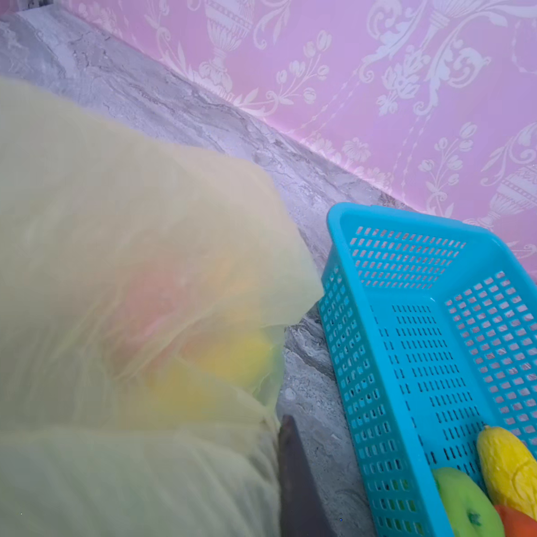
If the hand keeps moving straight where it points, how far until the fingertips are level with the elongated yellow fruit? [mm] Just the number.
96
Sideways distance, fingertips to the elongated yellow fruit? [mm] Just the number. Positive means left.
-219
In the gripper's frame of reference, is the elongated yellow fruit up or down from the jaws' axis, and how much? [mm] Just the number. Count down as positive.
+197
